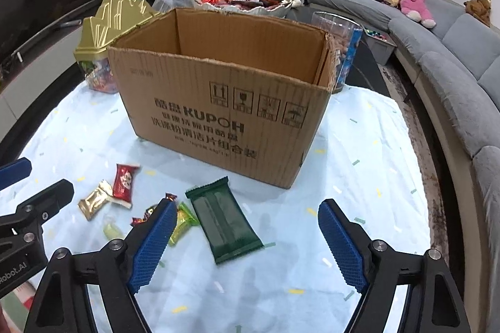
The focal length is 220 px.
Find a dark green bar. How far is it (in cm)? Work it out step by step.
Pixel: (225, 221)
Endpoints: (202, 229), (242, 211)
Size in pixels = sqrt((242 - 202)^2 + (229 - 211)^2) = 44 px
Physical size ≈ 4.7 cm
Depth = focal length * physical size / size in pixels = 220 * 4.7 / 44 = 23.5 cm
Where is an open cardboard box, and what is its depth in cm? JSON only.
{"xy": [224, 97], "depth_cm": 17.5}
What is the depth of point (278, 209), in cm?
23.7
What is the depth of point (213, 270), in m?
0.189
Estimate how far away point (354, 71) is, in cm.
47.3
